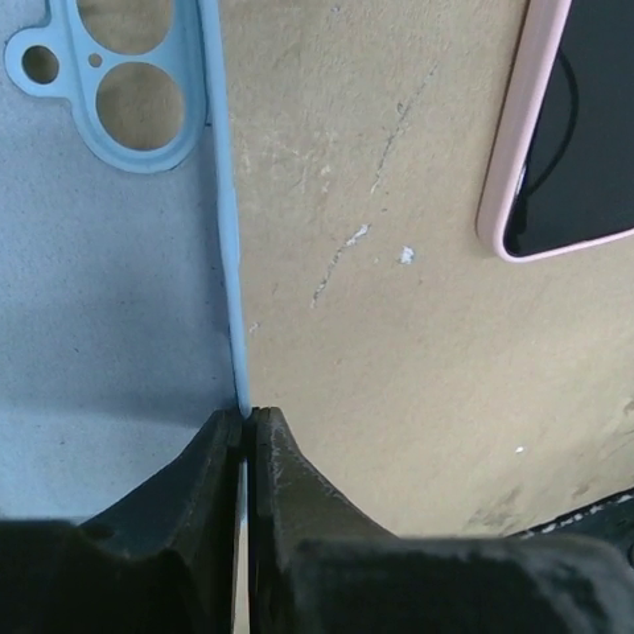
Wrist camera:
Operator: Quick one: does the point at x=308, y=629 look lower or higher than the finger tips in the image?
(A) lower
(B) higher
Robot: A
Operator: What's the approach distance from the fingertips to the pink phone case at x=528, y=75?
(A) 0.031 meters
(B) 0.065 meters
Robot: B
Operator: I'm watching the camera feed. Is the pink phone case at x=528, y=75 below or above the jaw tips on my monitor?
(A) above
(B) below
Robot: A
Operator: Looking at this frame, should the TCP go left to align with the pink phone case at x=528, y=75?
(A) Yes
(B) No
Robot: B
